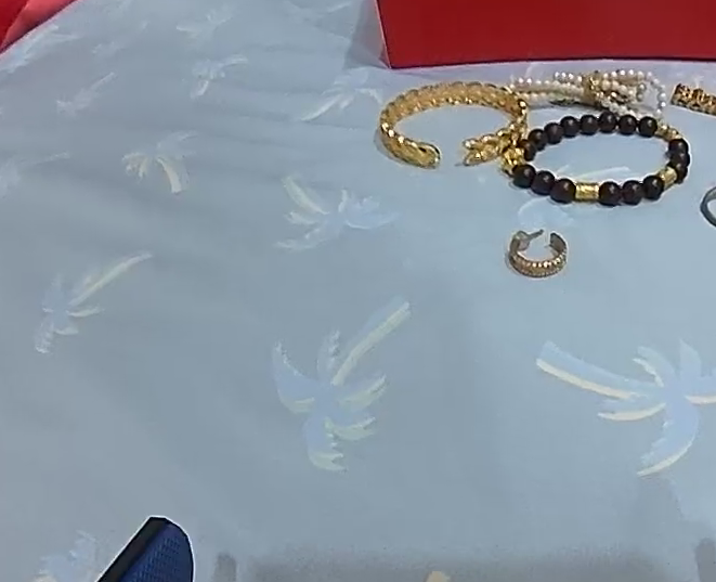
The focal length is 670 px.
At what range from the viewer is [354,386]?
6.81 inches

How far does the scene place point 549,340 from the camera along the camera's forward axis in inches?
6.77

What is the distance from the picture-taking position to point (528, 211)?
215mm

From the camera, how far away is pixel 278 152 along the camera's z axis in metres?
0.272

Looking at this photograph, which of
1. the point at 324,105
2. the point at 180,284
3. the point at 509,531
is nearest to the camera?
the point at 509,531

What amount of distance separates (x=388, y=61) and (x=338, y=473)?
8.95 inches

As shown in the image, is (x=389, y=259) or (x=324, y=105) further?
(x=324, y=105)

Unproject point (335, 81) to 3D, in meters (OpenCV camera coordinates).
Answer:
(-0.013, -0.102, 0.316)

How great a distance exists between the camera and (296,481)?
155mm

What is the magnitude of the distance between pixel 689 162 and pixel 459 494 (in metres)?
0.160

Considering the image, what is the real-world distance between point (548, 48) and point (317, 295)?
0.593 ft

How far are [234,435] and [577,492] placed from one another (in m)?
0.087

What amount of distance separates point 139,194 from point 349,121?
0.094 m

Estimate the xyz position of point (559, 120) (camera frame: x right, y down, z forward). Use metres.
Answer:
(0.081, -0.071, 0.258)

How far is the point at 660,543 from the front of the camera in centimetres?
12.4

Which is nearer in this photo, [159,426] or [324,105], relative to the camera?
[159,426]

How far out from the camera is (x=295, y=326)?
7.60 inches

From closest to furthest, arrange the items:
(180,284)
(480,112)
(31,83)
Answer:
1. (180,284)
2. (480,112)
3. (31,83)

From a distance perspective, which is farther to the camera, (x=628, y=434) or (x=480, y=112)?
(x=480, y=112)

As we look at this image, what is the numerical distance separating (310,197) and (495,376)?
0.353 ft

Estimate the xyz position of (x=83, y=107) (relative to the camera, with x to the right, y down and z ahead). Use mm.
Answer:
(-164, -107, 359)

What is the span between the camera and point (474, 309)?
0.611ft

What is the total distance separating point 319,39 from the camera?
14.11 inches
